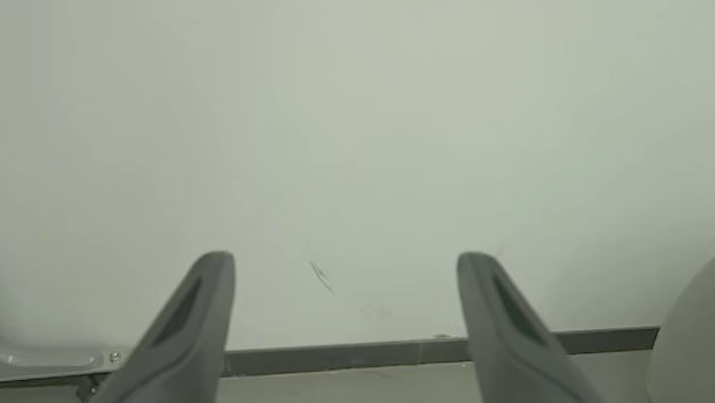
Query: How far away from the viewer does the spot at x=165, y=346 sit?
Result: About 0.080 meters
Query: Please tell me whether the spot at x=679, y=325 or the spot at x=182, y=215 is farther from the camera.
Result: The spot at x=182, y=215
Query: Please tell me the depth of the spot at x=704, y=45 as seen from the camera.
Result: About 0.769 meters
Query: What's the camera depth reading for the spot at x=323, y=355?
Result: About 0.924 meters
